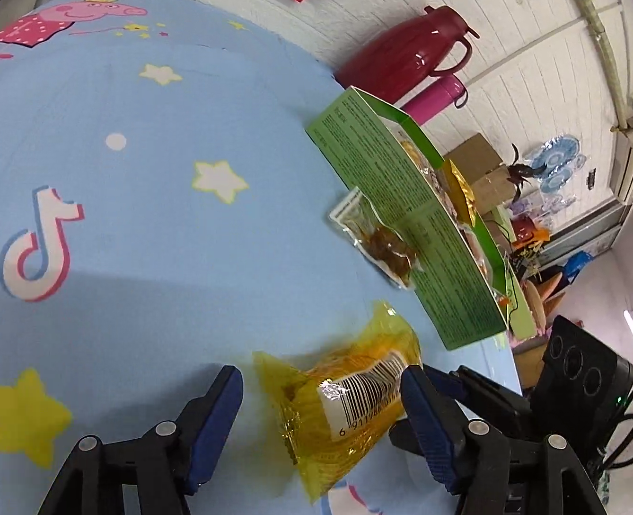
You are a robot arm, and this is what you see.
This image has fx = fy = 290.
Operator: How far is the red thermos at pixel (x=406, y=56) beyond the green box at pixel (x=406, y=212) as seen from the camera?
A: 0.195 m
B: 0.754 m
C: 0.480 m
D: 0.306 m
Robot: A
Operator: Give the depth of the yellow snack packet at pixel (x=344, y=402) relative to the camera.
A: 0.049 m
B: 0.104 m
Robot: B
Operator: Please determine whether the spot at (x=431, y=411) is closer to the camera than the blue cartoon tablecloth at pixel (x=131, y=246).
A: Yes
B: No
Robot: A
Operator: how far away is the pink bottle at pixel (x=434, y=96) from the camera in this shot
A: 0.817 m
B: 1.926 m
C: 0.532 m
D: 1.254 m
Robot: C
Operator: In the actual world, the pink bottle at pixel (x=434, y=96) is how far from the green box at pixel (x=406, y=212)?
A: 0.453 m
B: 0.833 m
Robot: A
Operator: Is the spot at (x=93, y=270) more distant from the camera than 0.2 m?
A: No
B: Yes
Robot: A
